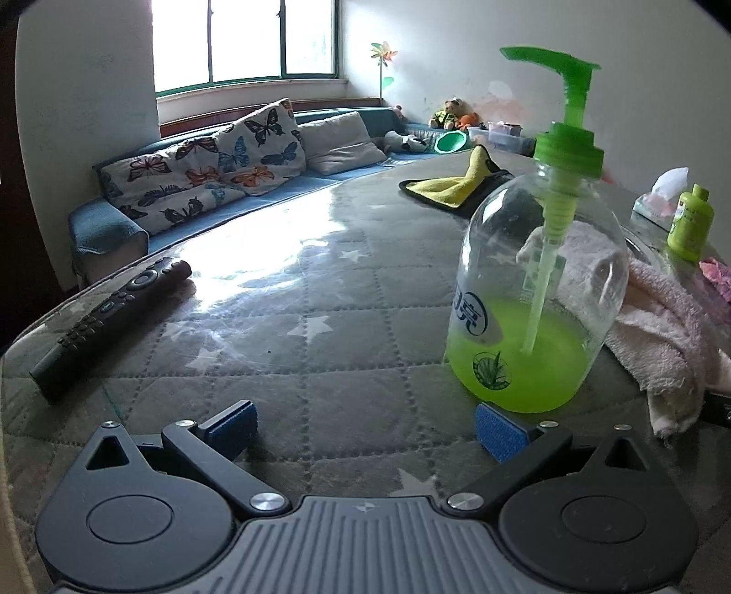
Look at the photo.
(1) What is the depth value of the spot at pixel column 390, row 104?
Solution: 262.5 centimeters.
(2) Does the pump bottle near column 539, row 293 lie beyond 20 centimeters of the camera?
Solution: No.
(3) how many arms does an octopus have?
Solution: eight arms
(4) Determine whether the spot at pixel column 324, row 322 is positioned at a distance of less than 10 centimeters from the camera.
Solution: No.
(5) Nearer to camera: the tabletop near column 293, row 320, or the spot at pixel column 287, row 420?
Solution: The spot at pixel column 287, row 420.
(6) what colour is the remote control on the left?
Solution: black or dark grey
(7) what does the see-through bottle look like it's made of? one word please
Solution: plastic
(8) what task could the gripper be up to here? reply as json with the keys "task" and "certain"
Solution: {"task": "possibly reaching for something on the table, its jaws are open and empty", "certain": false}
